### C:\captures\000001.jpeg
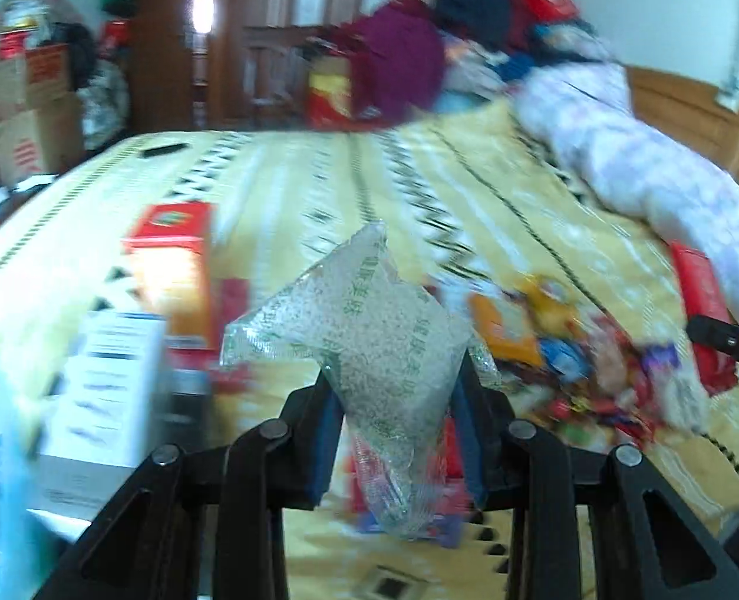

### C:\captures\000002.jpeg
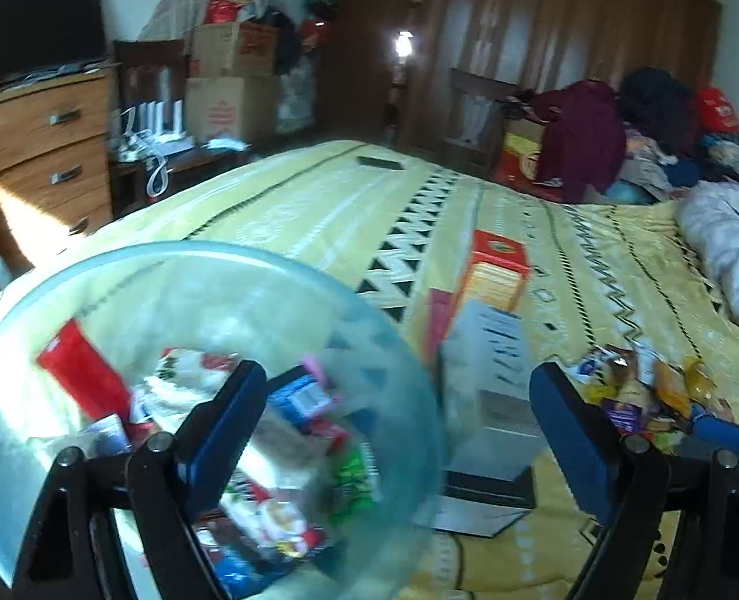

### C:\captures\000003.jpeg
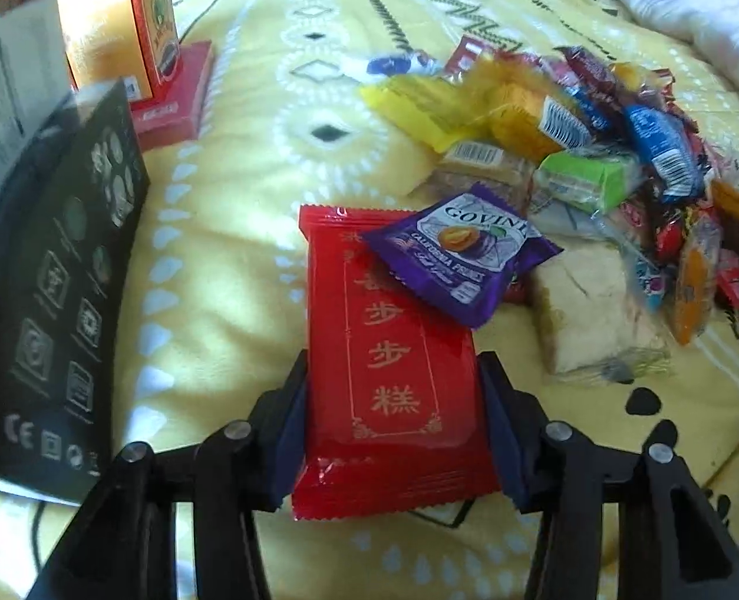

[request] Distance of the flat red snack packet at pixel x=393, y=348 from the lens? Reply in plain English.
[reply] It's 109 mm away.
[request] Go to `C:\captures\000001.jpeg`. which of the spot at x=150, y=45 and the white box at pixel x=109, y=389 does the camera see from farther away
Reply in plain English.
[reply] It's the spot at x=150, y=45.
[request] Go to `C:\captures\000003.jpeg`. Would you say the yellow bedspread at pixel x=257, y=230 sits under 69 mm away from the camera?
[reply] nope
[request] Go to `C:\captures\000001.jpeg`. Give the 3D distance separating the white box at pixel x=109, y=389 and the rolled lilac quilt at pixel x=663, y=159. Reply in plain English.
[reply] Best guess: 1029 mm.
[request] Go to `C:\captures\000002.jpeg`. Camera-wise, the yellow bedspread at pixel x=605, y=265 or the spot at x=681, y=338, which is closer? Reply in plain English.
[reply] The spot at x=681, y=338, by the look of it.
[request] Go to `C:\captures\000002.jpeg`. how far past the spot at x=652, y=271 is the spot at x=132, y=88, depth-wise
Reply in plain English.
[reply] My estimate is 235 mm.
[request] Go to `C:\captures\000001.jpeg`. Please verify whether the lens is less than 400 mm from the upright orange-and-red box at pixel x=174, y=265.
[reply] yep
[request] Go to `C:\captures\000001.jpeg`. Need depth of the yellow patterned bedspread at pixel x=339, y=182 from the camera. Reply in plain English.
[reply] Its depth is about 771 mm.
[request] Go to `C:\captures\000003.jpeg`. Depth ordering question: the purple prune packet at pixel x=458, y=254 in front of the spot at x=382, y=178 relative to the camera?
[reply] yep
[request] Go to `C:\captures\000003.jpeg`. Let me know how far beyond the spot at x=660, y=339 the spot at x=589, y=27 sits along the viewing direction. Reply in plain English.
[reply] By about 271 mm.
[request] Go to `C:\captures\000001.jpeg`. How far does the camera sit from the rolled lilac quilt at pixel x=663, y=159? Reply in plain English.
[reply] Looks like 602 mm.
